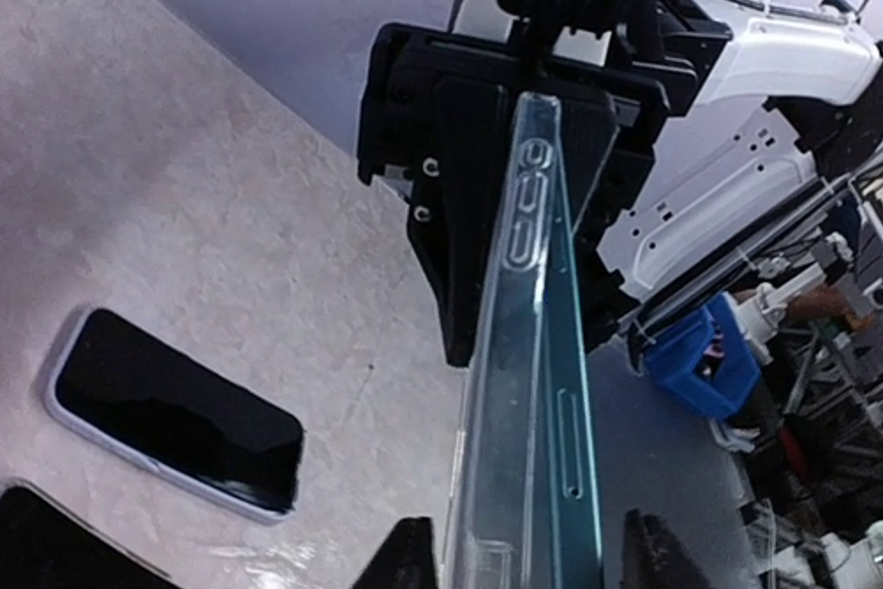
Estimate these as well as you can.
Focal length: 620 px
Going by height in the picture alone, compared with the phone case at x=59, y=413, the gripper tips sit lower.
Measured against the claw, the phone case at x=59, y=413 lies left.
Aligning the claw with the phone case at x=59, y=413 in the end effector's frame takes 223mm left and 93mm down.
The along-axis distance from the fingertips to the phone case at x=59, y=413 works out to 111mm.
